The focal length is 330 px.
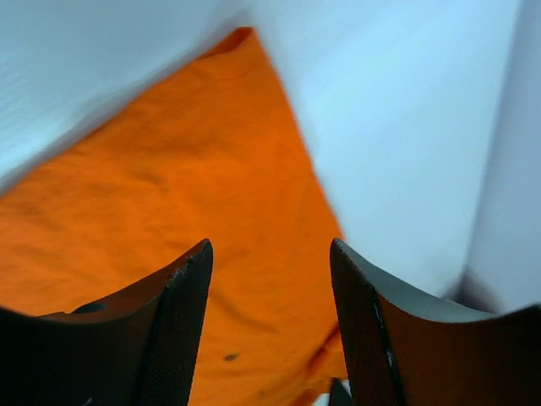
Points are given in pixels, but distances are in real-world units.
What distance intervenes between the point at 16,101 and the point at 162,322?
0.388 ft

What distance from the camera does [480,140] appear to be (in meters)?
0.360

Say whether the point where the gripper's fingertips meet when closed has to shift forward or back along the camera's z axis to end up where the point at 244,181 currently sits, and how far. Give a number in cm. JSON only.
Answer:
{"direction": "forward", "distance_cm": 7.0}

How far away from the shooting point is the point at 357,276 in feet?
0.332

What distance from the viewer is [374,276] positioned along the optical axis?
0.100 metres

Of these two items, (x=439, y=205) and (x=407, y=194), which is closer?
(x=407, y=194)

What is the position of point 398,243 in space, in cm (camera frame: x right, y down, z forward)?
(15.4, 4.6, 40.7)

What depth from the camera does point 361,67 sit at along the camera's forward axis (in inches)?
8.57

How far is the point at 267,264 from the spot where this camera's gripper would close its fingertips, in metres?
0.143

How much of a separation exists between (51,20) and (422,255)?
1.564ft

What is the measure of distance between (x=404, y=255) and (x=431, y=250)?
0.065m

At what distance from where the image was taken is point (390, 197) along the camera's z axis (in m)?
0.334

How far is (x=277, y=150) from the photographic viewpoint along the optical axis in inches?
8.59

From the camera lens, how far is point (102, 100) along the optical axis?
15.1 cm

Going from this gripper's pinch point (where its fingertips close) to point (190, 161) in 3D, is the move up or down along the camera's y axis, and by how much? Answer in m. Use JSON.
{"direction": "up", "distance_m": 0.043}

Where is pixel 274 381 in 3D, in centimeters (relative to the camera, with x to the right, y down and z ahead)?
(0.1, 24.4, 45.8)

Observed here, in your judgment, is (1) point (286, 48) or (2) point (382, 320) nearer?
(2) point (382, 320)

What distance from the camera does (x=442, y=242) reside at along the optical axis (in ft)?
1.569

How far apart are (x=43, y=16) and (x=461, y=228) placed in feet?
1.723

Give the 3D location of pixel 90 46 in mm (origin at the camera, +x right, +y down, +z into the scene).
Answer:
(-77, -66, 137)

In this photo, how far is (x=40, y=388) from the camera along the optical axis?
0.151 feet

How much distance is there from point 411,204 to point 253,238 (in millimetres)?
201

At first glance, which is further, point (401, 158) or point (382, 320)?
point (401, 158)

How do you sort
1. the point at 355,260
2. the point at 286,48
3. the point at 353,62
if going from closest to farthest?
the point at 355,260 < the point at 286,48 < the point at 353,62

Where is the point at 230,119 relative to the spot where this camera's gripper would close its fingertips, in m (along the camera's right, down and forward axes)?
(-0.023, -0.067, 0.038)

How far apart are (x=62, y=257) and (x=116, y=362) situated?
6.11 inches

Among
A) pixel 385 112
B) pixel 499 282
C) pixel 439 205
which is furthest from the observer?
pixel 499 282
